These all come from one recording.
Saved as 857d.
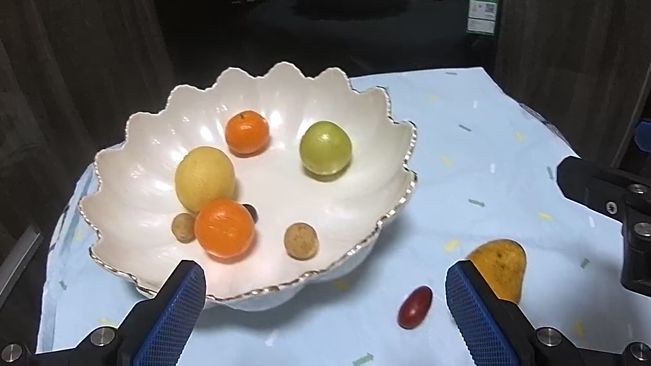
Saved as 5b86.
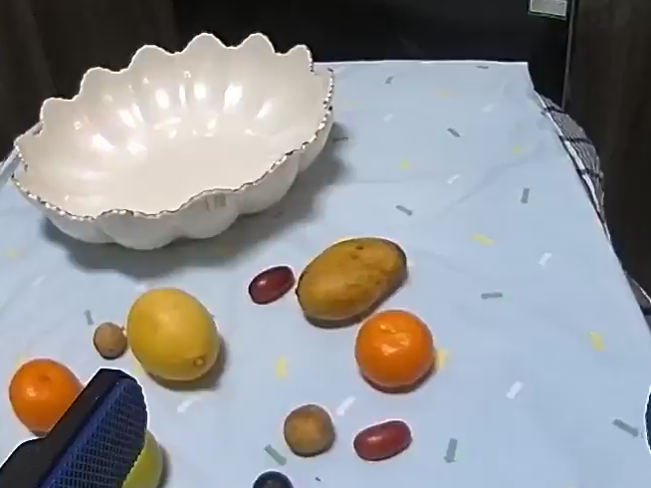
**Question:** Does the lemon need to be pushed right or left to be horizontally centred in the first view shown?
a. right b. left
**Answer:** a.

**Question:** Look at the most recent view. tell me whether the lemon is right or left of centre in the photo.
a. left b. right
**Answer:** a.

